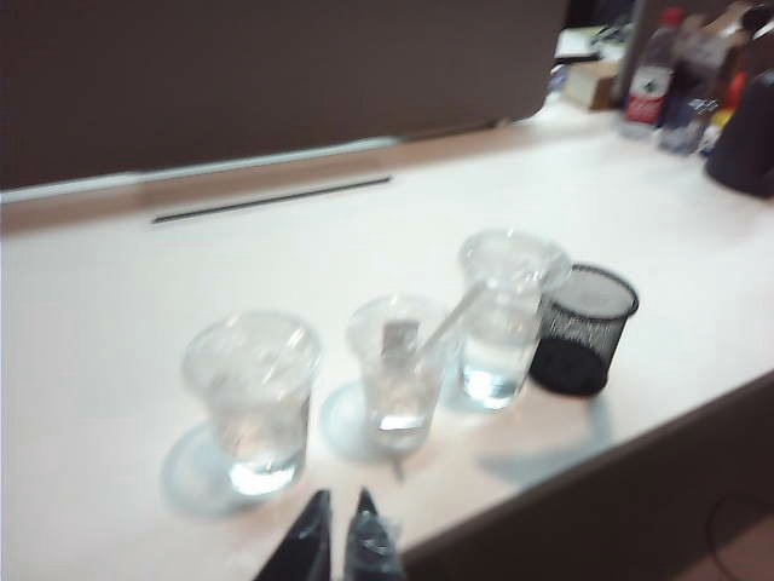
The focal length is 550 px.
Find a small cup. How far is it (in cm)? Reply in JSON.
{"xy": [250, 366], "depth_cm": 38.5}
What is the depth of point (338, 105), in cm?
94.2
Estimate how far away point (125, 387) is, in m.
0.525
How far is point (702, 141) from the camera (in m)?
1.072
